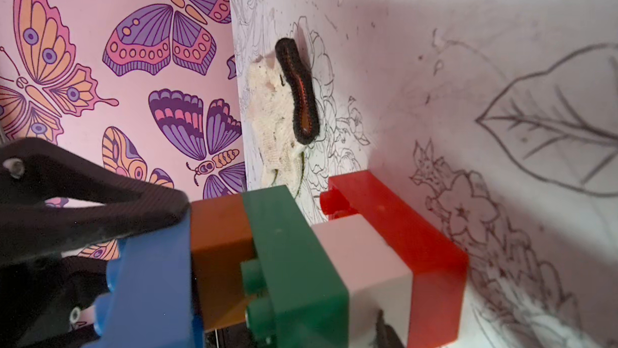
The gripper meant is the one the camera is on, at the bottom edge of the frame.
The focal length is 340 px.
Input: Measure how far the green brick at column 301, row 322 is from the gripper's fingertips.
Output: 17 millimeters.
